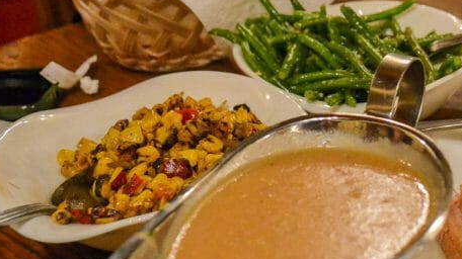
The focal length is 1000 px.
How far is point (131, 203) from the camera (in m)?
0.536
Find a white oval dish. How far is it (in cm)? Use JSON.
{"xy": [92, 119], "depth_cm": 63.0}
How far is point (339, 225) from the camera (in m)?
0.480
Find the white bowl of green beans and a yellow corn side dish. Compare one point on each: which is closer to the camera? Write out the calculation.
White bowl of green beans: at (350, 51), depth ≈ 71.2 cm
Yellow corn side dish: at (151, 156), depth ≈ 57.7 cm
Comparison: 57.7 < 71.2
Closer to the camera: yellow corn side dish
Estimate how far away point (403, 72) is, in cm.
53.8
